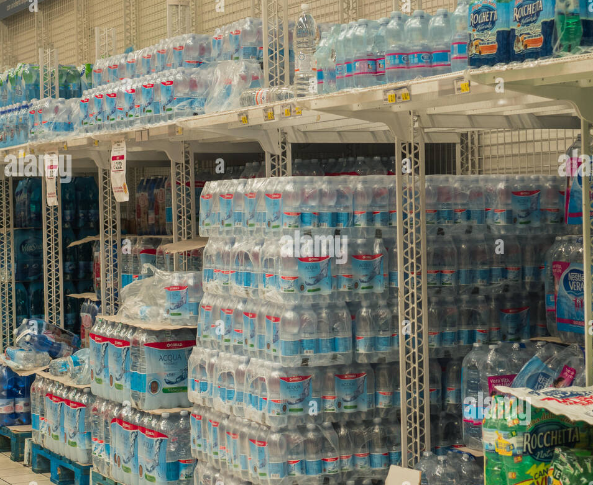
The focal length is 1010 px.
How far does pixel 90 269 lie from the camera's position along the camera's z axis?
36.1ft

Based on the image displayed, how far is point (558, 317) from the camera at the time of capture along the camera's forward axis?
4.89 m

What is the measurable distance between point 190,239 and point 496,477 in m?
3.86

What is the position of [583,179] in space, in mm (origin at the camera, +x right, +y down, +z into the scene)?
(1098, -240, 3863)

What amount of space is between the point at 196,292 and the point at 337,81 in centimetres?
231

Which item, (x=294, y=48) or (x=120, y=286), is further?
(x=120, y=286)

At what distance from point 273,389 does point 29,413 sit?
4.62 meters

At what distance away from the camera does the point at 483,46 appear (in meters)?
3.81

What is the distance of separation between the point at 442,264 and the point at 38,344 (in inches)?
194

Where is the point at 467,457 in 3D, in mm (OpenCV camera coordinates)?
(837, 1058, 4926)

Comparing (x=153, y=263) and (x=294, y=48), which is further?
(x=153, y=263)

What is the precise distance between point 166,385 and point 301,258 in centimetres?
187

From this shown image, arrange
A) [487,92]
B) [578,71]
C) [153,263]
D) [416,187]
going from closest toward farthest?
[578,71], [487,92], [416,187], [153,263]

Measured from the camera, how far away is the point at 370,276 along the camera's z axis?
532 centimetres

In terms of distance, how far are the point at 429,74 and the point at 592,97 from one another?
821 mm

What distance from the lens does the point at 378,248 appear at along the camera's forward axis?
5343 millimetres

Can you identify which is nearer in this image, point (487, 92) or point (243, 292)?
point (487, 92)

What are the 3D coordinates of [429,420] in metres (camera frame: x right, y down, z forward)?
(0.65, 0.87, 4.90)

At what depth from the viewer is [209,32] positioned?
33.9 ft

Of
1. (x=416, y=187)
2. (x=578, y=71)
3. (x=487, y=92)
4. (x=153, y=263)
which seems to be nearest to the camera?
(x=578, y=71)

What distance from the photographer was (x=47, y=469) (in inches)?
332

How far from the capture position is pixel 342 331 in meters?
5.26

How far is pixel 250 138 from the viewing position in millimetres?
6187
